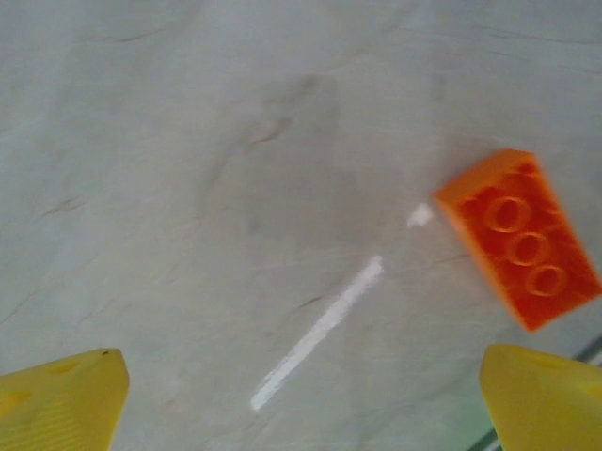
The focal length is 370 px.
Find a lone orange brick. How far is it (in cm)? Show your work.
Location: (522, 236)
Opposite edges: (478, 164), (563, 313)
Size in pixels = √((563 - 478)² + (313 - 164)²) = 172 px
Actual size ≈ 6.6 cm
Distance = focal length · actual size / size in pixels = 370 · 6.6 / 172 = 14.2 cm
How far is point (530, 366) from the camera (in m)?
0.07
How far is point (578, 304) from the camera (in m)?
0.14
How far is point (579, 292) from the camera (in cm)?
14.0
